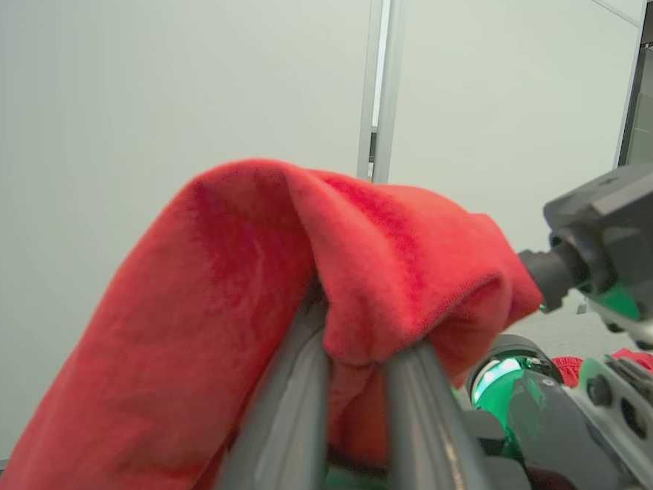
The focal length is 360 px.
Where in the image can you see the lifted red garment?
(227,282)

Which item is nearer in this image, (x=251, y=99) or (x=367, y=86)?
(x=251, y=99)

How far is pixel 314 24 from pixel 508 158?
679 millimetres

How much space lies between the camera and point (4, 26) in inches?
21.02

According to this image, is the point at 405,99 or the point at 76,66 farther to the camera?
the point at 405,99

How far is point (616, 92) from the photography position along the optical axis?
3.957 feet

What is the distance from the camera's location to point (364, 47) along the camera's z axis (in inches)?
30.65

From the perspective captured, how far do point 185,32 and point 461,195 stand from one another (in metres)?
0.74

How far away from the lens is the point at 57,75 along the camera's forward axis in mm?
577

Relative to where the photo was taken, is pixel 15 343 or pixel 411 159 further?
pixel 411 159

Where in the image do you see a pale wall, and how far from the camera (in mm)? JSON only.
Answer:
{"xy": [57, 172], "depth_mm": 608}

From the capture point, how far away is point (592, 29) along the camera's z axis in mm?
1077

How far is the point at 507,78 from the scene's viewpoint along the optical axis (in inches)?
38.47

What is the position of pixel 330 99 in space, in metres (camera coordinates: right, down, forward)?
(0.011, -0.314, 0.773)

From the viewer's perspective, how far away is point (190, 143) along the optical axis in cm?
68.0

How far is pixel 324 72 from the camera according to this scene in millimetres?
754

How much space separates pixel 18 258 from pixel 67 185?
0.15 meters

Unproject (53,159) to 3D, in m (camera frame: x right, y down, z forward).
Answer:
(-0.447, -0.141, 0.601)

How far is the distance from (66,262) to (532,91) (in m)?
1.24
